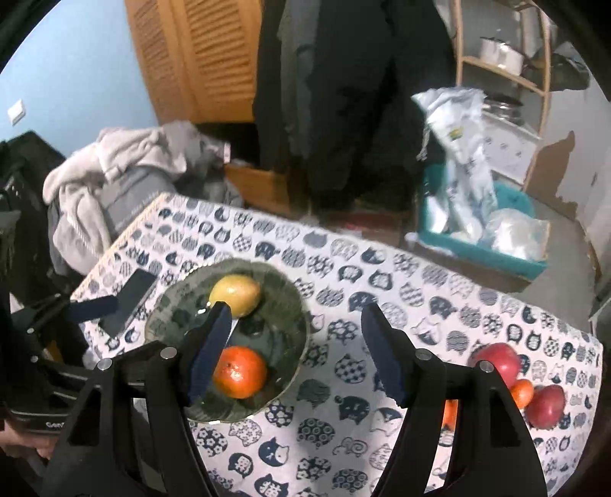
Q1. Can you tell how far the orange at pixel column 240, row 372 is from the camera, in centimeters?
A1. 23.2

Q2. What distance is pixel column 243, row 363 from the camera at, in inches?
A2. 9.4

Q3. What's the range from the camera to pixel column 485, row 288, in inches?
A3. 10.7

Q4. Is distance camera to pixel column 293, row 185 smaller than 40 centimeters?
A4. nope

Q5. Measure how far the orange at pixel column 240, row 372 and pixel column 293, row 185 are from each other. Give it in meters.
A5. 0.723

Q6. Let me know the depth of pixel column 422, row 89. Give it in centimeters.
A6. 37.1

